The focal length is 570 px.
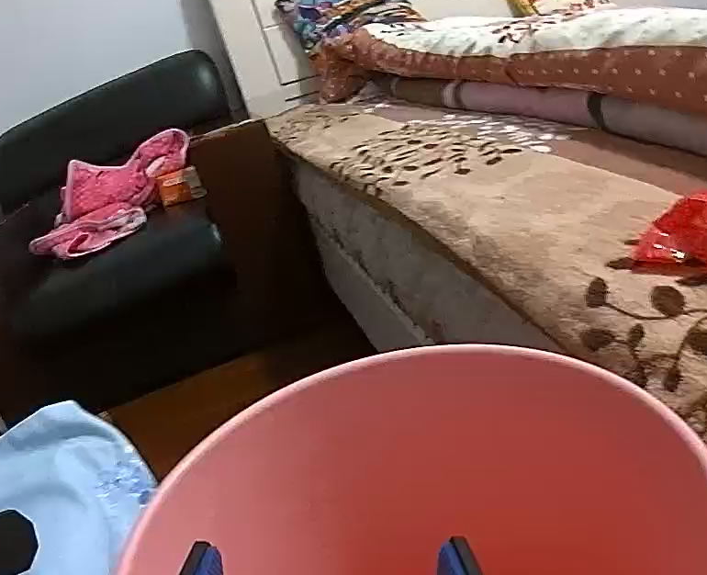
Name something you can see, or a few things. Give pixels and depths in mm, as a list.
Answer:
- pink bin (633,433): 202 mm

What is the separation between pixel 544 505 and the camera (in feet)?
0.799

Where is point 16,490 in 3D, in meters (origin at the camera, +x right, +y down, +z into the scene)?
(-0.206, 0.114, 0.283)

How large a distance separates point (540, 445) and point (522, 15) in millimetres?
1956

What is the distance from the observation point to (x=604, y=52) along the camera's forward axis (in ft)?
1.774

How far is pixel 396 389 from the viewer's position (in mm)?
265

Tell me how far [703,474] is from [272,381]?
3.780 ft

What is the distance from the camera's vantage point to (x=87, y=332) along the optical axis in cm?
122.7

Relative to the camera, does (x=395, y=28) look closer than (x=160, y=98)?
Yes

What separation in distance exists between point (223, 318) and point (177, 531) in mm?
1135

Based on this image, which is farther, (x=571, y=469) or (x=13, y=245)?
(x=13, y=245)

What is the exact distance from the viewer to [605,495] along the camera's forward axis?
215 mm

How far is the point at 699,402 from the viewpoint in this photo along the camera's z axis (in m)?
0.238

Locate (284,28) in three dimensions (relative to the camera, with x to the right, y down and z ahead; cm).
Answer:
(-20.8, -84.4, 167.5)

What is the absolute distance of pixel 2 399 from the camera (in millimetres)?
1230

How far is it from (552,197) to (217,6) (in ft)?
5.037

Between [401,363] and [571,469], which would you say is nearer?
[571,469]

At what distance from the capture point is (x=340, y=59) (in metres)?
1.479
